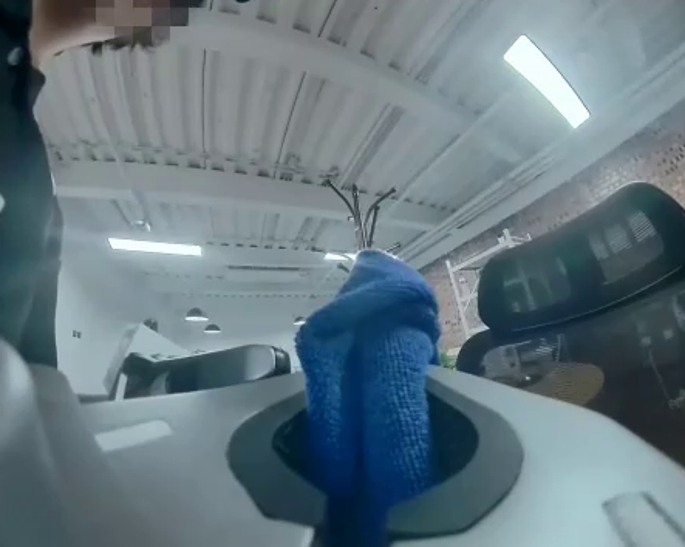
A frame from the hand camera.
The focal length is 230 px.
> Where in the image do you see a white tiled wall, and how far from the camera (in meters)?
No white tiled wall in view.
